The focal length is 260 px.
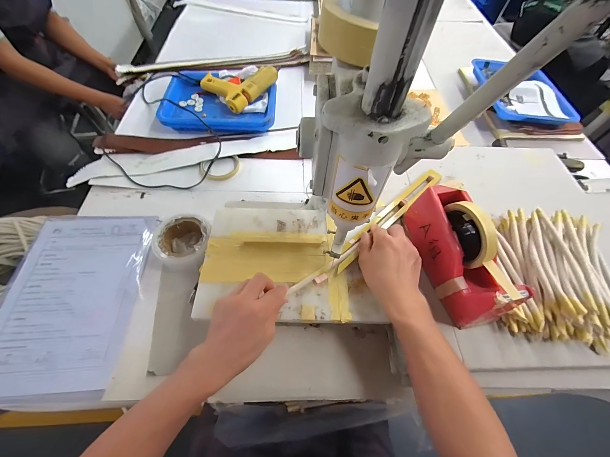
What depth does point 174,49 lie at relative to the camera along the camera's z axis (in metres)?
0.85

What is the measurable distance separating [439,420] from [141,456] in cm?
33.6

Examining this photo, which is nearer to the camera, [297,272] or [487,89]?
[487,89]

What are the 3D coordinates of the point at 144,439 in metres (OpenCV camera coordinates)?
(-0.175, 0.231, 0.284)

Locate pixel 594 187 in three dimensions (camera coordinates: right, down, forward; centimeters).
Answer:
(63.6, -9.1, 57.1)

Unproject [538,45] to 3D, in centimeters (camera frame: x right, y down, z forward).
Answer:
(14.0, -11.0, 15.7)

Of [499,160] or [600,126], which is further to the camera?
[600,126]

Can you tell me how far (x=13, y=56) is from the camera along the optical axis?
31.18 inches

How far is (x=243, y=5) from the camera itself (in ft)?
3.37

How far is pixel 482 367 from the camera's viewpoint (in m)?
0.37

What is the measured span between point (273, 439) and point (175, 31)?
1.17 meters

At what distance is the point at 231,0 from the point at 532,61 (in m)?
1.25

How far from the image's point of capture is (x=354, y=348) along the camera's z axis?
1.381 ft

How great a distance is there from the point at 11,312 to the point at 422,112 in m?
0.64

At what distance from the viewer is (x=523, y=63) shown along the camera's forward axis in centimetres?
16.8

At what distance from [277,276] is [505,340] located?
0.35 m

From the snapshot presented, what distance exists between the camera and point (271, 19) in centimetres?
100.7

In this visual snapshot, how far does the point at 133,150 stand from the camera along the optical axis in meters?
0.60

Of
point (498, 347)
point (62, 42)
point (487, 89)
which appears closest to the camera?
point (487, 89)

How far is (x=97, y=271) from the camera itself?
46.3 centimetres

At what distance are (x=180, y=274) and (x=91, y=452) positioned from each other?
0.24 meters

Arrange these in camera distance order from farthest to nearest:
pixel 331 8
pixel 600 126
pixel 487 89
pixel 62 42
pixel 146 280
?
pixel 600 126 → pixel 62 42 → pixel 146 280 → pixel 331 8 → pixel 487 89
